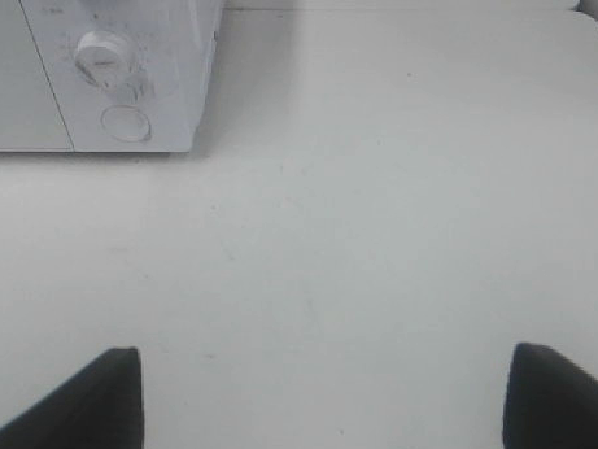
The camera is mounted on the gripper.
### Where along the depth axis is the point at (256, 422), counting from the camera? I need it in centimetres. A rough figure will do. Digits only.
39

### Quick check: how far is the point at (256, 422) from the point at (31, 343)? I need it in centimetres. A rough figure will do. Digits only.
16

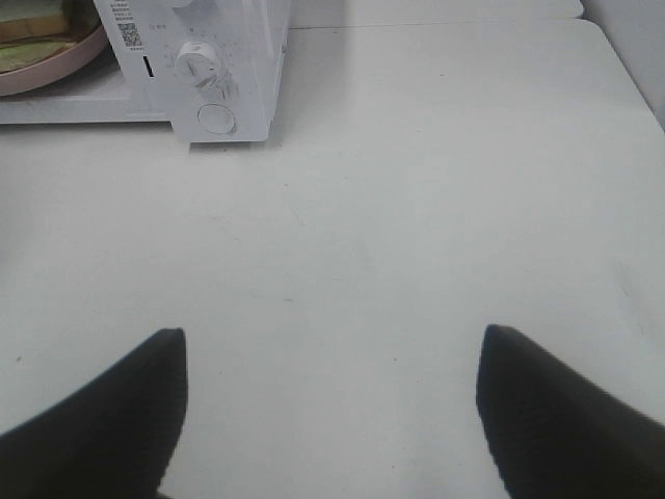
### Where along the depth axis is the point at (618, 16), counting from the camera? I need it in centimetres. A rough figure will do. Digits only.
62

### Quick check: how far is the point at (367, 44) from the point at (299, 325)? I need it in centimetres. A rough figure will do. Digits only.
41

